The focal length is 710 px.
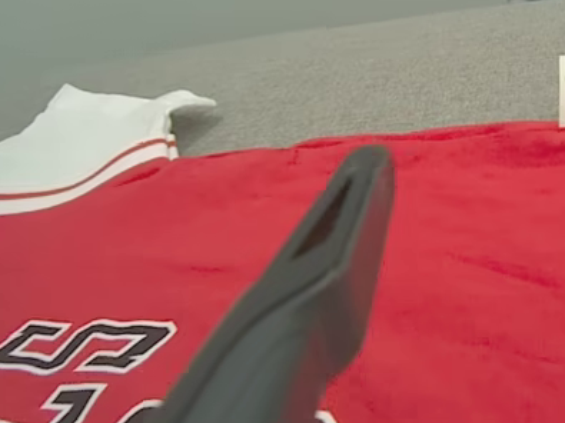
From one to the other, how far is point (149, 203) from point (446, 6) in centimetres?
50.7

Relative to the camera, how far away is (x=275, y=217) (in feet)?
1.029

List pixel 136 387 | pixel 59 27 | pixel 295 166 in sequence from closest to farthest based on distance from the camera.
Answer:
pixel 136 387
pixel 295 166
pixel 59 27

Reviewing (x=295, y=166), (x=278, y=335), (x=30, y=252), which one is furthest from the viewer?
(x=30, y=252)

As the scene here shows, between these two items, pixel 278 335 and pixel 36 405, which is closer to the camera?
pixel 278 335

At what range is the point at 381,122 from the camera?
34.7cm

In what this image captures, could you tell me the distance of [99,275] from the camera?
33.1cm

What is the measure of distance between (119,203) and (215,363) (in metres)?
0.293

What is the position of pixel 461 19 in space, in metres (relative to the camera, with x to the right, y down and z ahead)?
(0.108, -0.120, 0.427)

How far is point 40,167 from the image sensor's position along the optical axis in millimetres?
421

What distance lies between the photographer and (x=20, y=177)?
0.414 meters

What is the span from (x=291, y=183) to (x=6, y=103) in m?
0.289

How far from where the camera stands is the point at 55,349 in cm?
30.6

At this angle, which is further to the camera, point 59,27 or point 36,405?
point 59,27

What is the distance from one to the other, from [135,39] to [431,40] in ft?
1.900

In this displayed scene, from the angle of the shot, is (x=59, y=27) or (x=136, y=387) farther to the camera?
(x=59, y=27)

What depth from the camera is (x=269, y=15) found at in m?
0.832

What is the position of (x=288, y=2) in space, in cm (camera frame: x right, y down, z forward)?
(0.4, -23.6, 81.4)

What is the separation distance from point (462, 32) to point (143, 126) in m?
0.182

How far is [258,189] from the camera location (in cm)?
33.3

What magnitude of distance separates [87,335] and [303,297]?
233 millimetres

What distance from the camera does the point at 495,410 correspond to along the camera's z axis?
0.208 m

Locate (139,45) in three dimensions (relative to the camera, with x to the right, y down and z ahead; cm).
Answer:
(-16.6, -20.2, 91.9)
